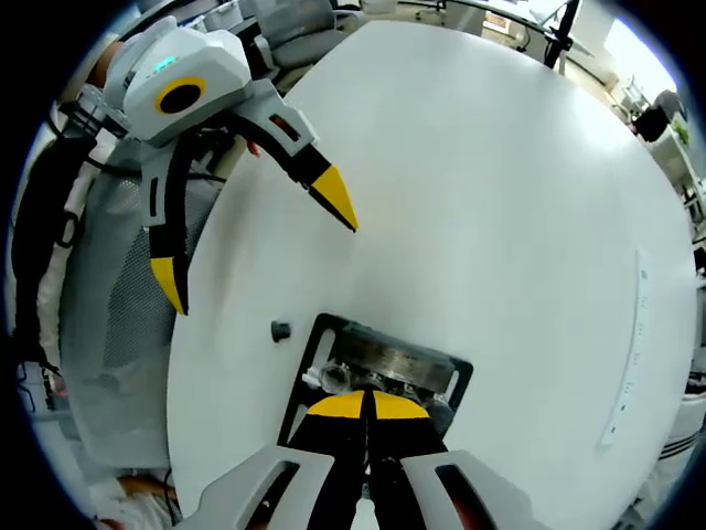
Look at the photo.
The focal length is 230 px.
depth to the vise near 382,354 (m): 0.15
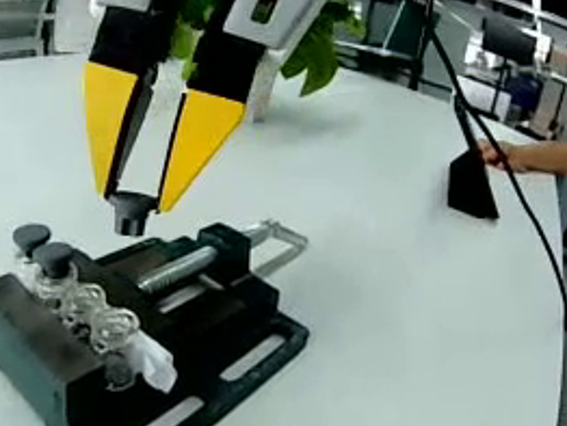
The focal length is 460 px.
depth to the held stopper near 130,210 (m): 0.17
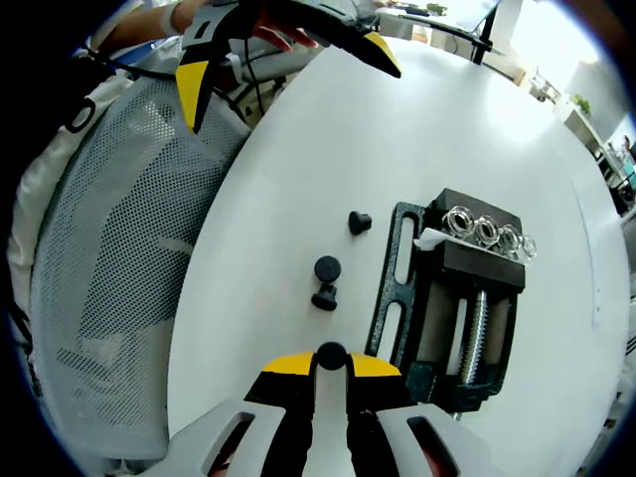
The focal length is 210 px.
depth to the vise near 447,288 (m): 0.12
